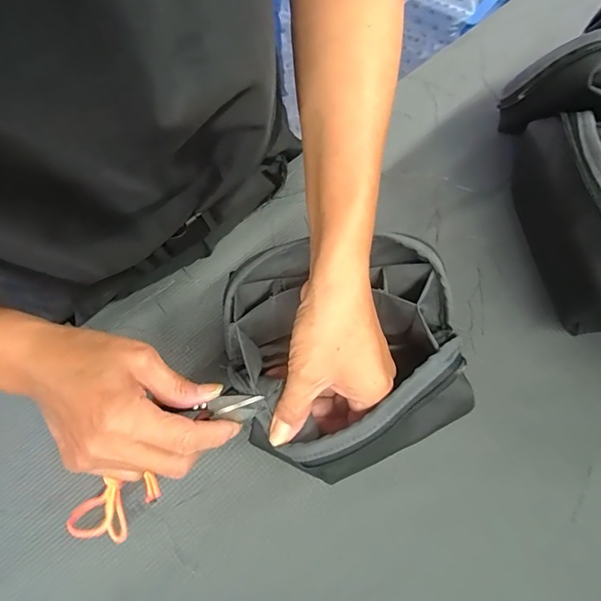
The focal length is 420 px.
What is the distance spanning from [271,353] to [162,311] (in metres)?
0.12

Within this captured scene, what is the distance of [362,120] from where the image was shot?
0.24 m

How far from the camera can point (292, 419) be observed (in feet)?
0.83

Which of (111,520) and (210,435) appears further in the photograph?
(111,520)

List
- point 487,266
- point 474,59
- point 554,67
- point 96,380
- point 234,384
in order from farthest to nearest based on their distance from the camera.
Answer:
point 474,59 → point 487,266 → point 554,67 → point 234,384 → point 96,380

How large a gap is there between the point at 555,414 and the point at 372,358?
0.20 m

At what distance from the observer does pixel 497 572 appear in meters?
0.31

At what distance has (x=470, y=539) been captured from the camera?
31.8 centimetres

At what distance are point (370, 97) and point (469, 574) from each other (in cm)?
33.8

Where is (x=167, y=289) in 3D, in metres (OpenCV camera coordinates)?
(-0.120, -0.010, 0.382)

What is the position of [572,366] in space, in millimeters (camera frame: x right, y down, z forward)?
(228, 55, 355)

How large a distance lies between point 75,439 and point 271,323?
14.0cm

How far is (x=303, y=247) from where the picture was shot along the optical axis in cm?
31.4

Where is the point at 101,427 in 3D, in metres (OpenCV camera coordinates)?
(-0.102, 0.065, 0.217)

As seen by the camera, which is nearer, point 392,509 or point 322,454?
point 322,454

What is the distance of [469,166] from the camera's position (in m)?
0.44

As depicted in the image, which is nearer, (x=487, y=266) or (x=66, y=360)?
(x=66, y=360)

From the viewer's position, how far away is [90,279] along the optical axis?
0.961 feet

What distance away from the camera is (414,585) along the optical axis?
321 mm

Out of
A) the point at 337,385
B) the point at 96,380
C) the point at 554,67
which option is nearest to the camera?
the point at 96,380

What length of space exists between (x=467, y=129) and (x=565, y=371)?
0.892 ft

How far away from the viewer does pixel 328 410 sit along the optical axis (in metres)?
0.28

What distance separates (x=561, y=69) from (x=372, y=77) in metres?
0.17
